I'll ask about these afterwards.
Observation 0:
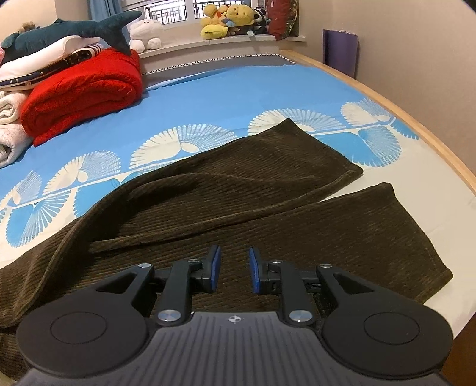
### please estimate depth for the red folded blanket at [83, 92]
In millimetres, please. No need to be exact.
626

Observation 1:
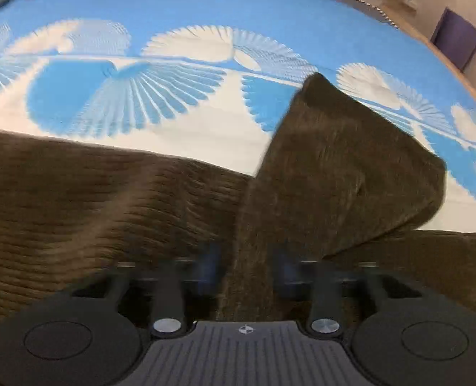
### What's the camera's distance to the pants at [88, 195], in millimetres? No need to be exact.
175

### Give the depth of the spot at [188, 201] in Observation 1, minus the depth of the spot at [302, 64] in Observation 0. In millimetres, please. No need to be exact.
-805

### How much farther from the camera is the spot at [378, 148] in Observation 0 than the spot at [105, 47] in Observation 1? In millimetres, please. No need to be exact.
143

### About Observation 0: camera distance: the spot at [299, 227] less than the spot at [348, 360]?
no

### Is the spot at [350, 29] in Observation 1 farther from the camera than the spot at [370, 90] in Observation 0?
no

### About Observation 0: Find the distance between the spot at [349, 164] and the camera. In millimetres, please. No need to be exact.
431

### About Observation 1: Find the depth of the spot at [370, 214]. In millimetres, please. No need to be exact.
222

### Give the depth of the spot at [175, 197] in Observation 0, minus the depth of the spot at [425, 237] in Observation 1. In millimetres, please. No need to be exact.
159

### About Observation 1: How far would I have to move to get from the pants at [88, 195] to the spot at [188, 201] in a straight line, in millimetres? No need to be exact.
79

